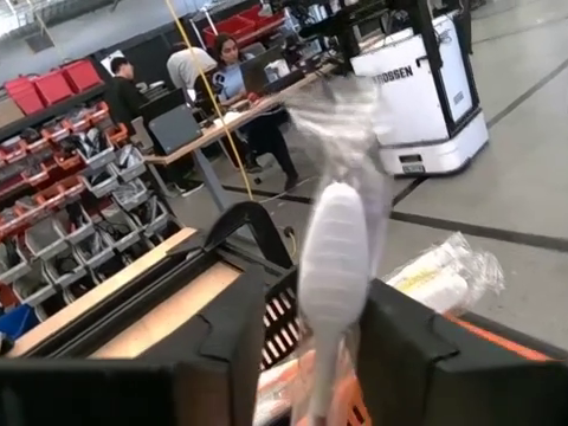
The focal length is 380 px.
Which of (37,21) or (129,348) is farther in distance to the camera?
(37,21)

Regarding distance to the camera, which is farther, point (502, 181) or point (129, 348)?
point (502, 181)

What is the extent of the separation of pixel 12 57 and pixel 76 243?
3060mm

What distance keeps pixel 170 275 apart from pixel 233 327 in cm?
41.9

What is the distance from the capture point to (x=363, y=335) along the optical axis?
8.6cm

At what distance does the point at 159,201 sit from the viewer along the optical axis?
201.6 cm

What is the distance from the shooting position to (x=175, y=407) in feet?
0.114

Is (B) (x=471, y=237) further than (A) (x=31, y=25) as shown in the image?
No

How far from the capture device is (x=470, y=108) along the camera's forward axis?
2.181 meters

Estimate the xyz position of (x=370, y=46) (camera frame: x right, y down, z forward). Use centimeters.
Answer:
(48.0, -92.5, 215.1)

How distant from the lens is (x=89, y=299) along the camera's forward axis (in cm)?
52.7

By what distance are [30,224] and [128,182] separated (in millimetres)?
490

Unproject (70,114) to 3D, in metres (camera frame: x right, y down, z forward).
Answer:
(-1.027, -0.474, 1.772)

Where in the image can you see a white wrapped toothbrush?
(333, 266)

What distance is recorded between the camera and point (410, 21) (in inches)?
74.97

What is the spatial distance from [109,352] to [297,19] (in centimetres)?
213.3

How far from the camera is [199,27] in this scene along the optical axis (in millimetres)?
4500

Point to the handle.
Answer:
[323,354]

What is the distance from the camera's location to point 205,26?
14.882ft
